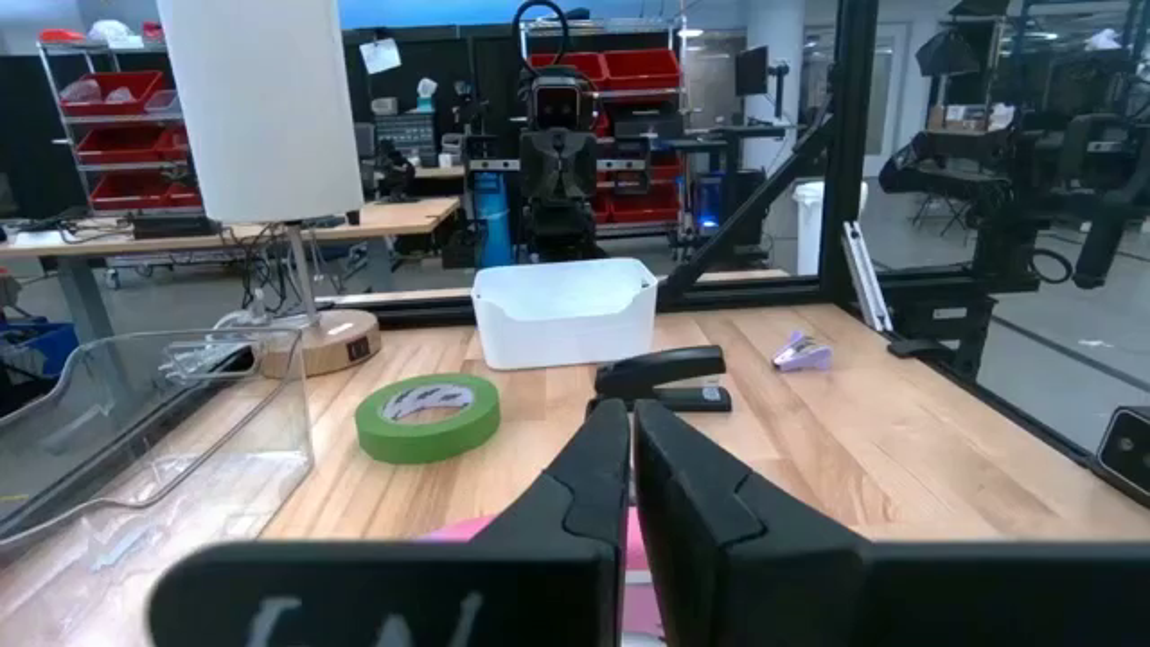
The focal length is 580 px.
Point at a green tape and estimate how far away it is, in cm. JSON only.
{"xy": [392, 441], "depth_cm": 45.1}
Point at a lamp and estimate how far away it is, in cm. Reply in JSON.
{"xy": [254, 47], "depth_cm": 52.1}
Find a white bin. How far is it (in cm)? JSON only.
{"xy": [809, 191], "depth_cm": 80.2}
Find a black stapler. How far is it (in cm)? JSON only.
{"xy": [629, 380], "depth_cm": 52.2}
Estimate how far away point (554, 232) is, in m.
0.710
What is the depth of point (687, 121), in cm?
435.9
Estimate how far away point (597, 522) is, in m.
0.062
